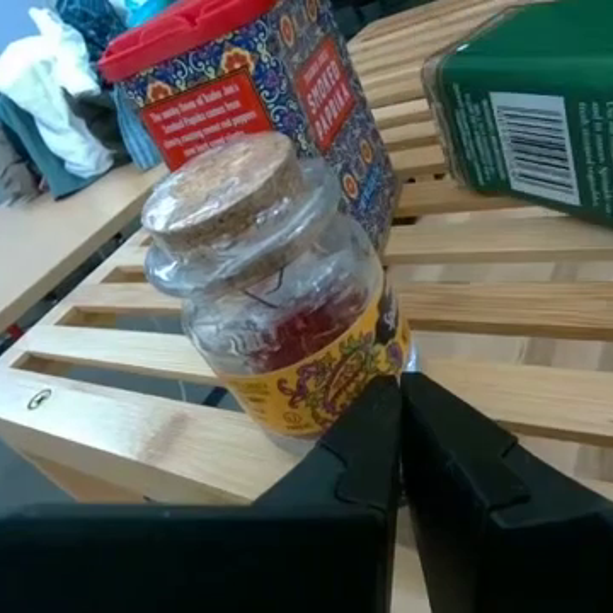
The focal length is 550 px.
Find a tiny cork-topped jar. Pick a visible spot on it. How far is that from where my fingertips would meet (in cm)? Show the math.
Where the fingertips would meet: pixel (389, 409), depth ~ 11.0 cm
Tiny cork-topped jar: pixel (263, 257), depth ~ 9.3 cm
Forward = object depth - fingertip depth = 9.3 - 11.0 = -1.7 cm
Right of the fingertips ~ -2.3 cm
Down from the fingertips ~ -2.8 cm
Distance = sqrt(forward**2 + right**2 + down**2) = sqrt((-1.7)**2 + (-2.3)**2 + (-2.8)**2) = 4.0 cm
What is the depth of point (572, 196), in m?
0.14
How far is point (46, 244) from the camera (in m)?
1.05
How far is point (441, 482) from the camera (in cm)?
7.6
